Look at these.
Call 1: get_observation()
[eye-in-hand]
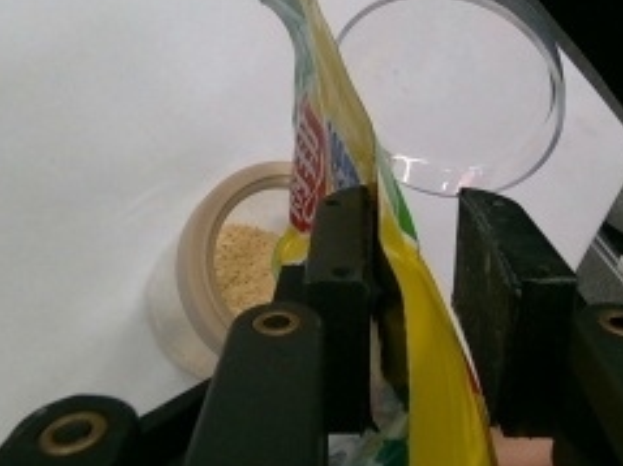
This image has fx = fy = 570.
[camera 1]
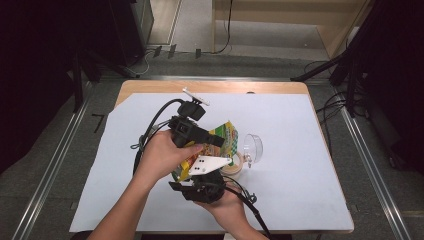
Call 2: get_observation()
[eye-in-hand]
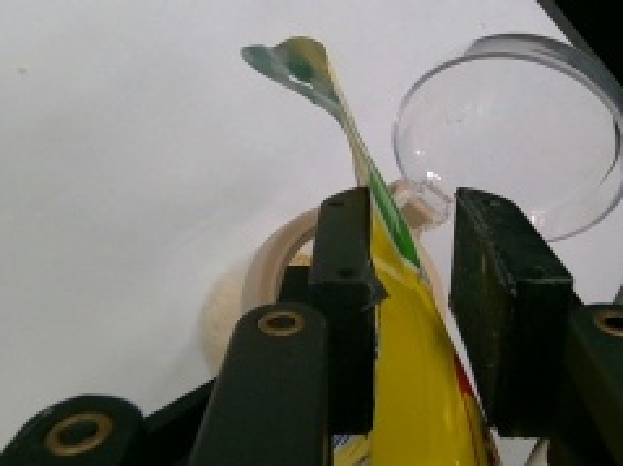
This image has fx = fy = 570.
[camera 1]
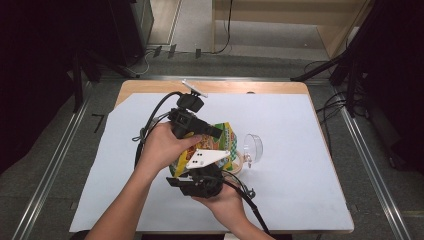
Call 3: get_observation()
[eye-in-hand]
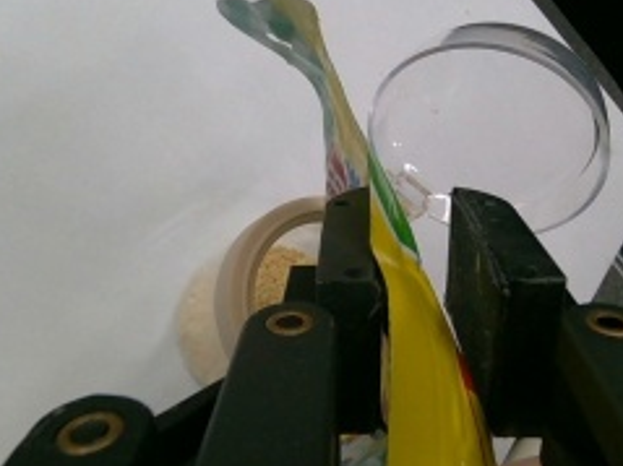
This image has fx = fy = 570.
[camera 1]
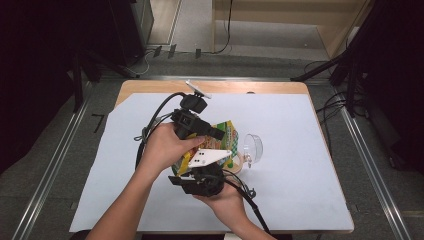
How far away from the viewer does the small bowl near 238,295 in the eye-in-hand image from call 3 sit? ~0.196 m
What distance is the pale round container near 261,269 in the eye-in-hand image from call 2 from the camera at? ~0.204 m
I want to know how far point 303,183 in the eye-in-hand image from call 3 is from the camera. ~0.320 m
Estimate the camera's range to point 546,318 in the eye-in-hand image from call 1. ~0.076 m
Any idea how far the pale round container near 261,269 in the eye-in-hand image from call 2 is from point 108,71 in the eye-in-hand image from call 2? ~0.156 m
